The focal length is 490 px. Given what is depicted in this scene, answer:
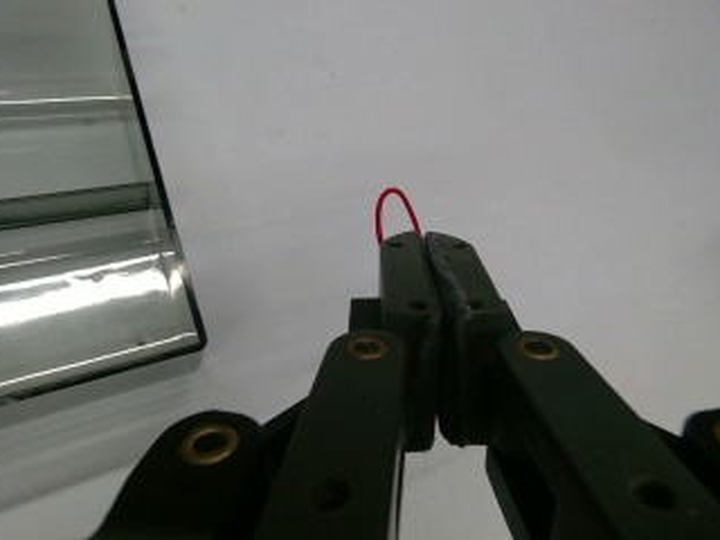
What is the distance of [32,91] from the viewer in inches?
7.39

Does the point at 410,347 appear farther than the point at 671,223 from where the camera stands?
No

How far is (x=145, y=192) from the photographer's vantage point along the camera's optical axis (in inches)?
6.61

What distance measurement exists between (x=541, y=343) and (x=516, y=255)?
162mm

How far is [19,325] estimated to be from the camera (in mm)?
156

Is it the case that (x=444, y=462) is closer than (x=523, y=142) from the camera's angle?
Yes

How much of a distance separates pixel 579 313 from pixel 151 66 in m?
0.22

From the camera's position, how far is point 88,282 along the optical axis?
0.548 feet

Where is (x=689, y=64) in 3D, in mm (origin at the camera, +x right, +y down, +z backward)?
(252, -157, -356)

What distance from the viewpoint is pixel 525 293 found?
223mm

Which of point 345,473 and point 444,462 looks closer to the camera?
point 345,473

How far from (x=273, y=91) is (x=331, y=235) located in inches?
2.92

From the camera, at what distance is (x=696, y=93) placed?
342 millimetres

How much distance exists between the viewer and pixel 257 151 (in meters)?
0.21

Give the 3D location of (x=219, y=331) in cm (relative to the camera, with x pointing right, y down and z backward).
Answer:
(-4.9, 2.2, -17.6)

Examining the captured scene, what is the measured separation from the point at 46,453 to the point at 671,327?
0.27 metres

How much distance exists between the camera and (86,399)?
0.15 m

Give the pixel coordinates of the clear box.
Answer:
(37, 259)
